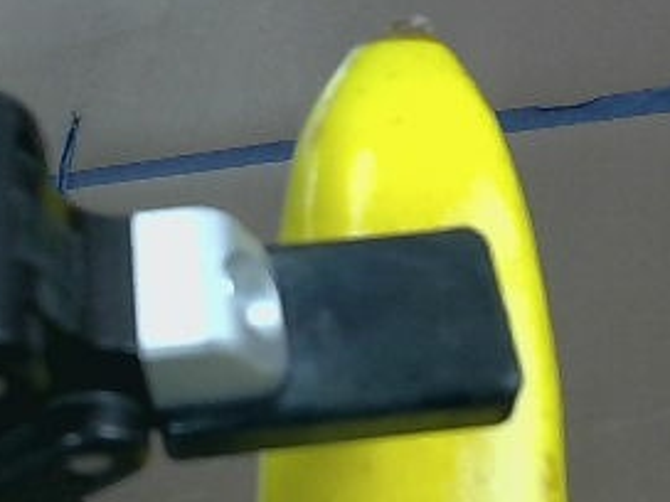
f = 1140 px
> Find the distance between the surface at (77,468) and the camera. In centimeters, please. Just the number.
11.0
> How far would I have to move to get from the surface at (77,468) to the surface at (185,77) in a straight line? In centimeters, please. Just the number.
49.4
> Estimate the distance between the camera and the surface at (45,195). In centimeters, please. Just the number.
10.5
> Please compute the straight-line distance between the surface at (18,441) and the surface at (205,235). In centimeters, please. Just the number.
2.7
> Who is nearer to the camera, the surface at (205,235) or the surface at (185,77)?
surface at (205,235)
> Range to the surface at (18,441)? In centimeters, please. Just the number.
10.8
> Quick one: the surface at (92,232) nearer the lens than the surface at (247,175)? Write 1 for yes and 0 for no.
1
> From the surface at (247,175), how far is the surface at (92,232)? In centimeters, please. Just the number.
43.1
